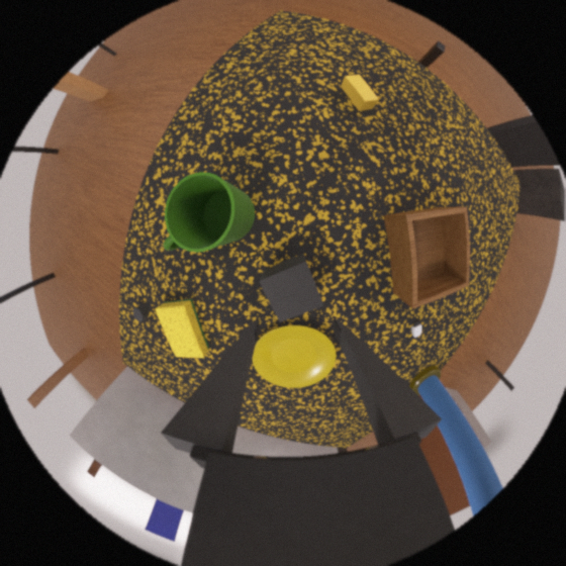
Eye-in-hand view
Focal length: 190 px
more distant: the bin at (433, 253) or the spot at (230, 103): the bin at (433, 253)
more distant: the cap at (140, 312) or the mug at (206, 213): the cap
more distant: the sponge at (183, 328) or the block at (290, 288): the sponge
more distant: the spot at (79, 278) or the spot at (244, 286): the spot at (79, 278)
